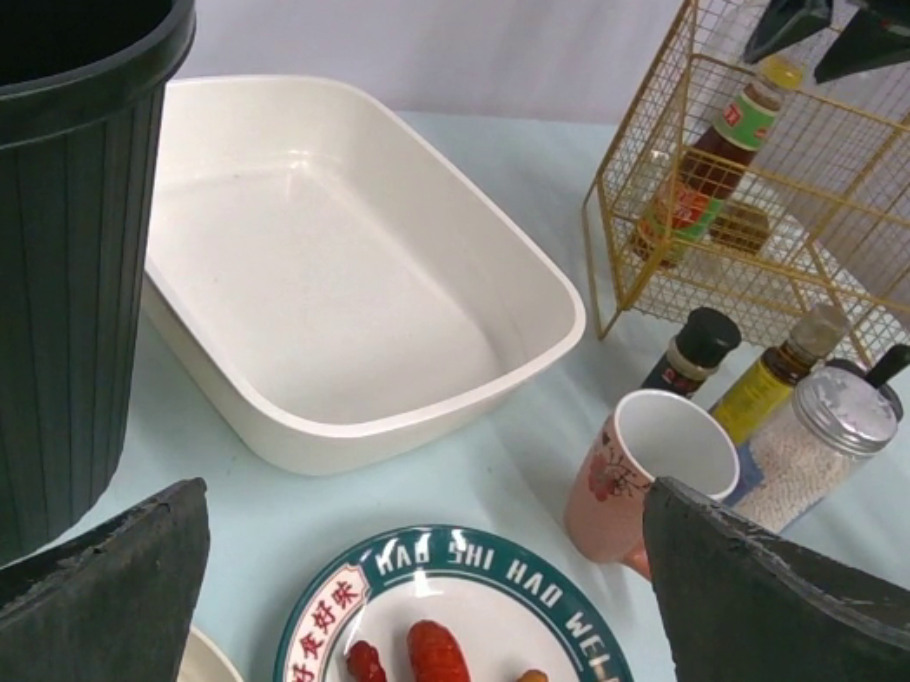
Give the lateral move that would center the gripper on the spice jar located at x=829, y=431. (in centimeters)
For the spice jar located at x=829, y=431: 23.2 cm right.
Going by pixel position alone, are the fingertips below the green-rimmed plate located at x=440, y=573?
No.
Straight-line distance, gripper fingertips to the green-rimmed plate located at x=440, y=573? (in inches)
Something like 12.0 in.
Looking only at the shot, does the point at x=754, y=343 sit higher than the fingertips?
Yes.
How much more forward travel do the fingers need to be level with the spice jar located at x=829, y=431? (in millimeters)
183 mm along the approach axis.
